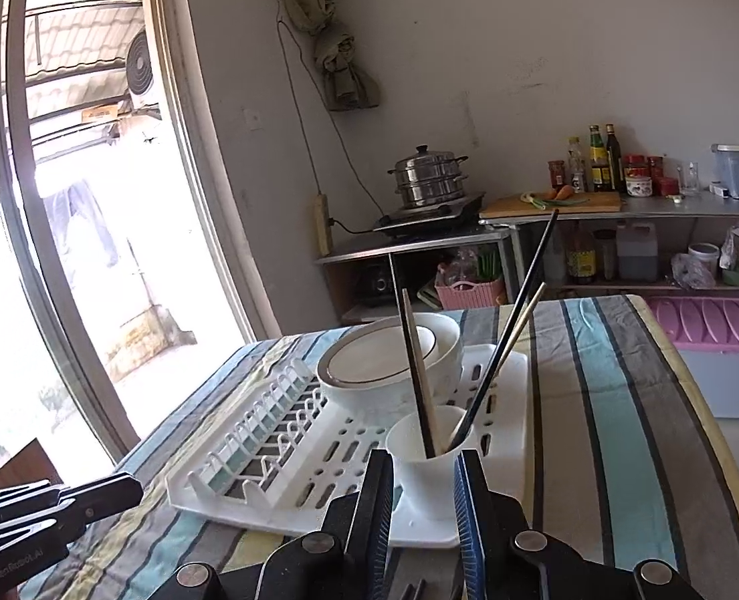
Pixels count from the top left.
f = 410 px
Compared with the cup at [433, 473], is the metal kitchen counter at [656, 212] farther from the camera? yes
The rack at [514, 384]: more than 900 millimetres from the lens or not? no
what is the distance from camera to the pink-lidded storage box at [723, 347] minus the distance to the spot at pixel [196, 576]
Give it in mm. Leave out the unit. 817
